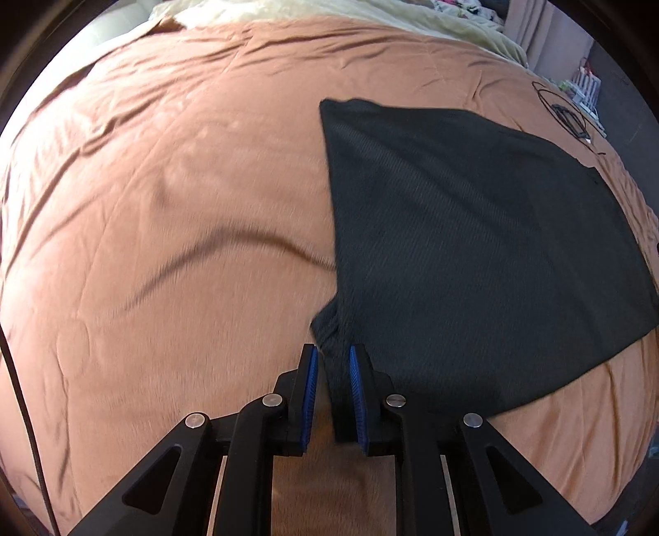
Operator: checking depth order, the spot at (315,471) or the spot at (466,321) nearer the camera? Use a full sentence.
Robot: Between the spot at (315,471) and the spot at (466,321), the one closer to the camera is the spot at (315,471).
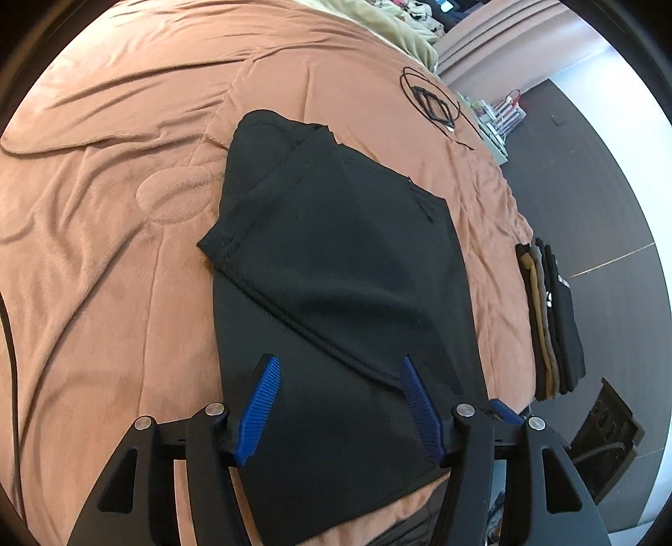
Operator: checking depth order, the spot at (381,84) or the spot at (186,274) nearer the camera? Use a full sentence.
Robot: Between the spot at (381,84) and the spot at (186,274), the one closer to the camera is the spot at (186,274).
